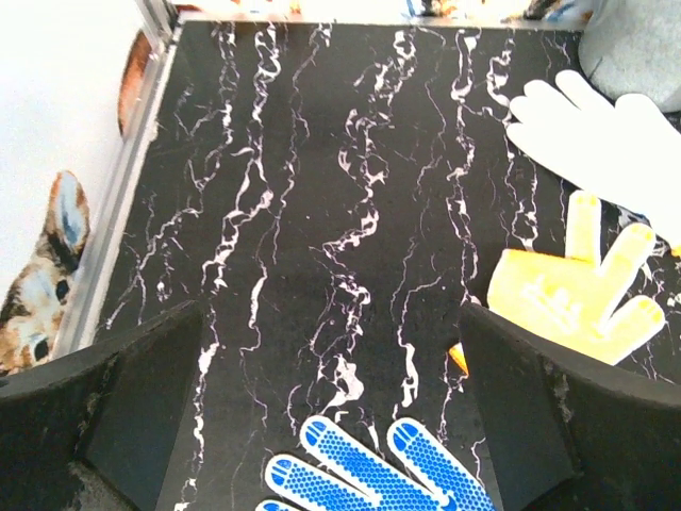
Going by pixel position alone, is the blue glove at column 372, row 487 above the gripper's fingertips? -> No.
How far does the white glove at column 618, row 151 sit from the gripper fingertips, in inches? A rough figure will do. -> Estimated at 16 inches.
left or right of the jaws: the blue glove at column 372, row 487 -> I'm going with right.
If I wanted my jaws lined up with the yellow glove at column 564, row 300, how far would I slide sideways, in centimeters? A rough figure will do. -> I'd say 19 centimeters to the right.
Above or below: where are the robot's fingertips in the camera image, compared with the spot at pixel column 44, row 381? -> The robot's fingertips appear above the spot at pixel column 44, row 381 in the camera image.
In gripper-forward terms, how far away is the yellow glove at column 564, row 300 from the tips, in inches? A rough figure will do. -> Still 5 inches.
